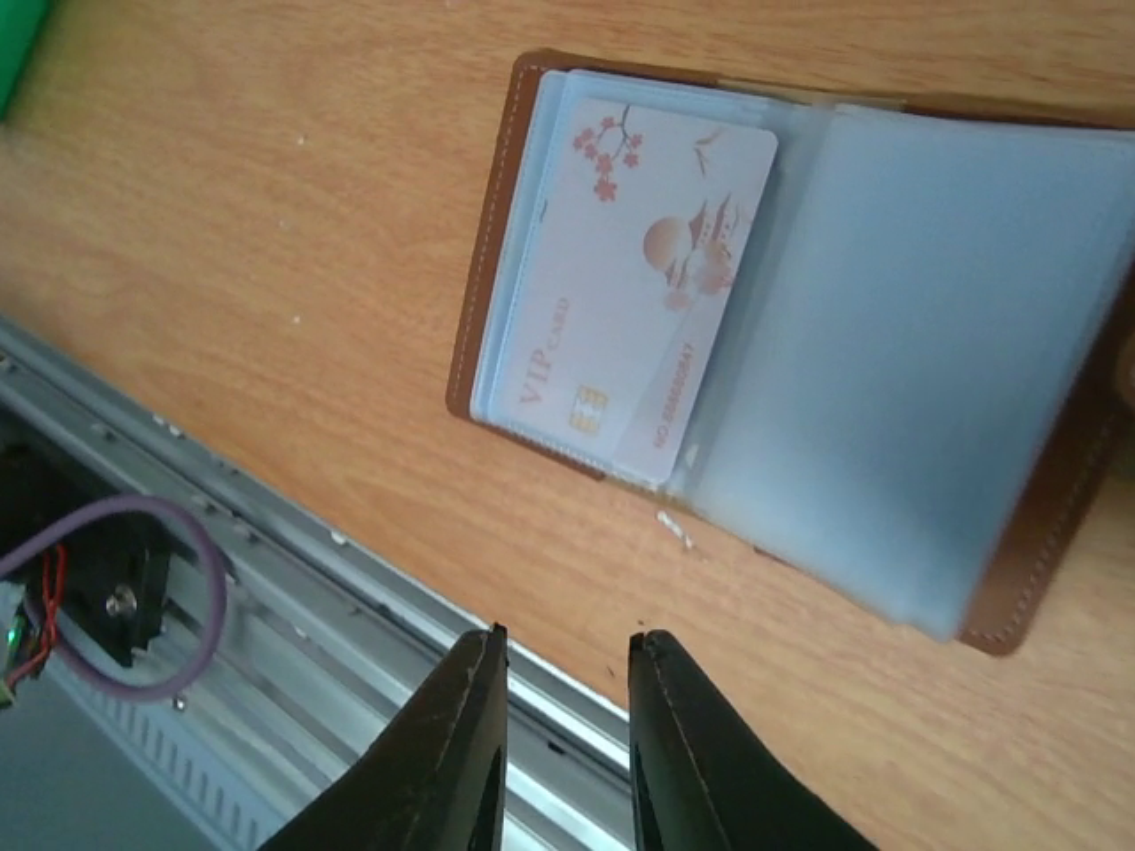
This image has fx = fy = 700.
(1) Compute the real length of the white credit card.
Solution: Estimated 8.7 cm.
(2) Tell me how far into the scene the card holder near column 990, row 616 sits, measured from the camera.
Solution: It's 14.4 cm away.
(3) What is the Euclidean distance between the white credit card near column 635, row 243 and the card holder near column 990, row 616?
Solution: ~11.3 cm
